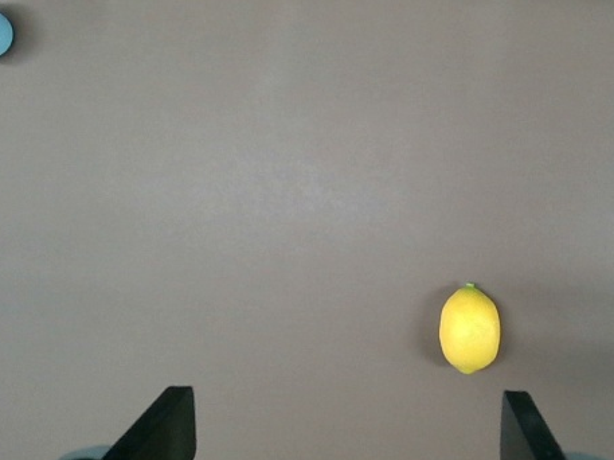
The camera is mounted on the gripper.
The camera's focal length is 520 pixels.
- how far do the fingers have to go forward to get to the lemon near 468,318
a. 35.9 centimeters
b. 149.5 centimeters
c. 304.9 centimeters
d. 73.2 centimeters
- a. 35.9 centimeters
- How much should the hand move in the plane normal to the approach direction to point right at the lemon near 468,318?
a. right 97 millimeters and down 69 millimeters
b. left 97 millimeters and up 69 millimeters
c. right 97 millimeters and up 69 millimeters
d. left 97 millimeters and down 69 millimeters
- a. right 97 millimeters and down 69 millimeters
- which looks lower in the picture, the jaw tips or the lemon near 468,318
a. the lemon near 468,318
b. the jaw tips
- b. the jaw tips
